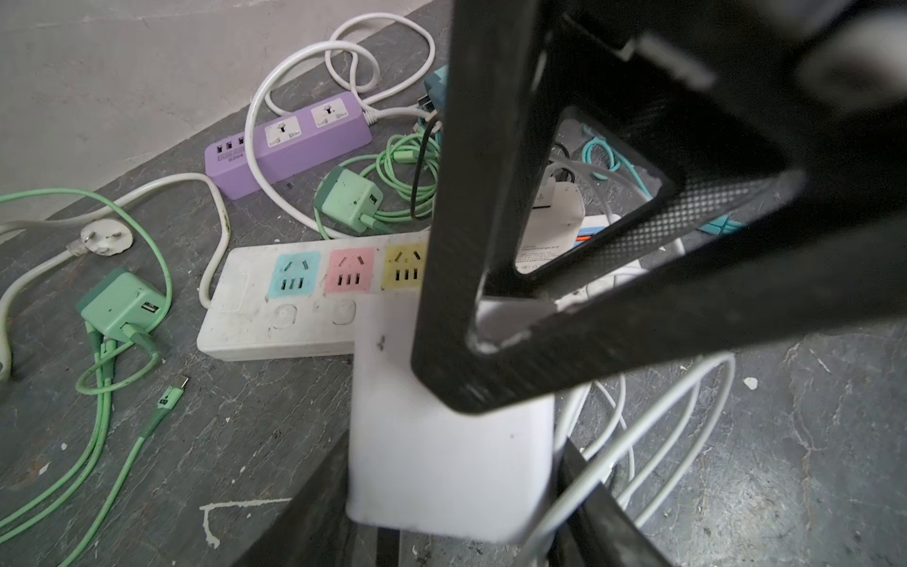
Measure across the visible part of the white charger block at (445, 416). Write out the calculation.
Physical span ≈ 4.7 cm
Opposite edges: (351, 411), (553, 422)
Span in the image = √((553 - 351)² + (422 - 411)²) = 202 px
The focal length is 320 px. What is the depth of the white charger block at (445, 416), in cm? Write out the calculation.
Distance = focal length × physical span / span in the image = 320 × 4.7 / 202 = 7.4 cm
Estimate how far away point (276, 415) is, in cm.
21.5
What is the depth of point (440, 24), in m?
0.457
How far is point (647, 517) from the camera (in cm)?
16.1
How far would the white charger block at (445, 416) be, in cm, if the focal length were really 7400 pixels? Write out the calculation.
Distance = focal length × physical span / span in the image = 7400 × 4.7 / 202 = 172.2 cm
